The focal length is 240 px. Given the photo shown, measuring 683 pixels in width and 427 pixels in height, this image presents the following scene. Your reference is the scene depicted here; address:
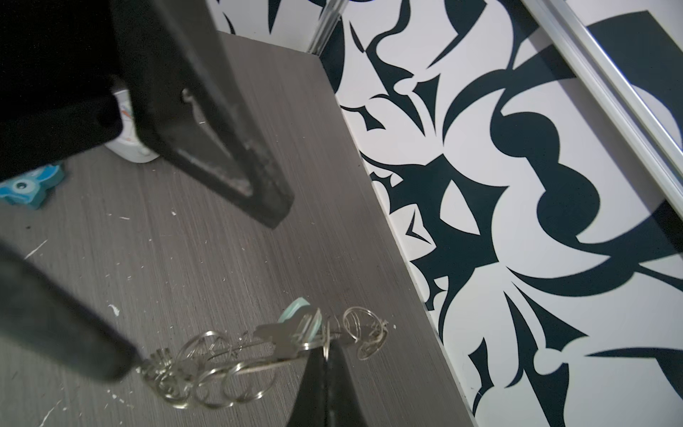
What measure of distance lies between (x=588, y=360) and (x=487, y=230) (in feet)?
0.762

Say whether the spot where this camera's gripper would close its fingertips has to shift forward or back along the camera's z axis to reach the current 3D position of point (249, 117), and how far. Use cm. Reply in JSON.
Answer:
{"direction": "back", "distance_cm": 2.3}

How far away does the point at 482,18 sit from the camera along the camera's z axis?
1.383 feet

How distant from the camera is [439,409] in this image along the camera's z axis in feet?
1.564

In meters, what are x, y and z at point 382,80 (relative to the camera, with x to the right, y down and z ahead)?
(0.141, -0.319, 0.597)

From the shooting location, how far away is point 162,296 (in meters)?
0.320

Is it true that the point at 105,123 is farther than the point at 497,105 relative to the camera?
No

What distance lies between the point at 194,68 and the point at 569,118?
50.8 cm

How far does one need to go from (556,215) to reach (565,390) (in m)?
0.285

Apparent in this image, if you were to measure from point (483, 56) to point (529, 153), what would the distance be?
182mm

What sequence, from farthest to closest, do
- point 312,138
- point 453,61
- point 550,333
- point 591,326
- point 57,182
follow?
point 312,138, point 453,61, point 550,333, point 591,326, point 57,182

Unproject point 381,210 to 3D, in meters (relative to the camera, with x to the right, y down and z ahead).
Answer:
(0.138, -0.013, 0.607)

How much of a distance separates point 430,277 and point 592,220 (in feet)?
0.960

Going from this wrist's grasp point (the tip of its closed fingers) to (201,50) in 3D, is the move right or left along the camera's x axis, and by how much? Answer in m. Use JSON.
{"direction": "left", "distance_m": 0.033}

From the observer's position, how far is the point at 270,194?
0.257ft

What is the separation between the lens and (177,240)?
352mm

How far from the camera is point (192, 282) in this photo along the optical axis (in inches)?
13.50

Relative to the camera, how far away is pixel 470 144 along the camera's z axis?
18.49 inches

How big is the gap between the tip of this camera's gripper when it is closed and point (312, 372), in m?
0.022

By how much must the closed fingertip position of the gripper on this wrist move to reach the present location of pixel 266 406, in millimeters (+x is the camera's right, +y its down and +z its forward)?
(-81, 197, 238)

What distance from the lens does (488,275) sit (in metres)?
0.477

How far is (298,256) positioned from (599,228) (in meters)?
0.467

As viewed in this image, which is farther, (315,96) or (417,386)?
(315,96)

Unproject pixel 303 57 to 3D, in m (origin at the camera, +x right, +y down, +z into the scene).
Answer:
(-0.066, -0.425, 0.682)

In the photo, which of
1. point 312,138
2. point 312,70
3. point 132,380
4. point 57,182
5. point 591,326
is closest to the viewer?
point 132,380

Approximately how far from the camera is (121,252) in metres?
0.315
